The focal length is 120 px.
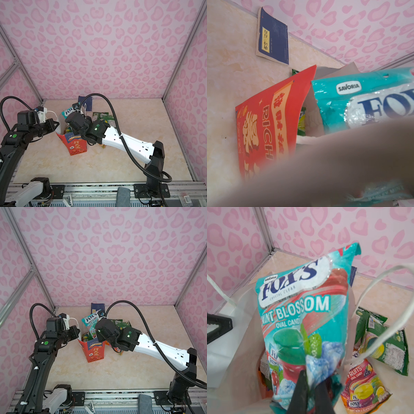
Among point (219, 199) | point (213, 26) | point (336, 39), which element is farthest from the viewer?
point (336, 39)

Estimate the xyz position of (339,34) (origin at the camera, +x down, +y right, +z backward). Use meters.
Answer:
(-0.311, 0.130, -0.592)

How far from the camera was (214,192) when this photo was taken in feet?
0.736

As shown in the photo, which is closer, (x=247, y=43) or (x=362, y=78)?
(x=362, y=78)

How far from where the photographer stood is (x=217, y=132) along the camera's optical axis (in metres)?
0.253

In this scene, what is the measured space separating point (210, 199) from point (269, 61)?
398 mm

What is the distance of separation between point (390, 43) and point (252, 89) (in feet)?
2.393

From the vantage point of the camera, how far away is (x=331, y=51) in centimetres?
68.8

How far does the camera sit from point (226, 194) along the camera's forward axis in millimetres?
234

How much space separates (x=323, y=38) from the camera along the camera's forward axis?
1.961 ft

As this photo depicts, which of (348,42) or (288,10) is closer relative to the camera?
(288,10)

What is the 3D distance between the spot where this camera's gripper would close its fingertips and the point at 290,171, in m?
0.012

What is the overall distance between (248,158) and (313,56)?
517 millimetres

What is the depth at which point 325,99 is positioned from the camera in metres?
0.101

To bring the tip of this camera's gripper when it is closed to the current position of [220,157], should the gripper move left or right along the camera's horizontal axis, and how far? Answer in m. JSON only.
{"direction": "left", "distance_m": 0.200}

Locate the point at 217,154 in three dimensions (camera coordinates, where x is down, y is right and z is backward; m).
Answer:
(0.116, -0.225, -0.243)

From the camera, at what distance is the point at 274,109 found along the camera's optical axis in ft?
0.421

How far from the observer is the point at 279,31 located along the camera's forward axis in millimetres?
457

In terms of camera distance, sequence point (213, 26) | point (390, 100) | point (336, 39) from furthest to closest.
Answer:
point (336, 39) > point (213, 26) > point (390, 100)

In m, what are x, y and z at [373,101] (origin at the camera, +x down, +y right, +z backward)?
(-0.001, 0.047, -0.100)

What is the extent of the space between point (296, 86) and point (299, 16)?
48.7 cm

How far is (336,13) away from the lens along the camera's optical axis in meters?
0.496

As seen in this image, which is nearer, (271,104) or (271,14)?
(271,104)

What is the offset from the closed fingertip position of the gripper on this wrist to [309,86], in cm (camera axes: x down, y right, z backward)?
(-6.5, 1.7, -1.3)

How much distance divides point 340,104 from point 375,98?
0.089 ft

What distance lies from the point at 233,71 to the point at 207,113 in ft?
0.430

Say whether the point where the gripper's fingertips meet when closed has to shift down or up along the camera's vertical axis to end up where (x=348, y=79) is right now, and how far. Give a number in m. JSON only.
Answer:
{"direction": "up", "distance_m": 0.071}
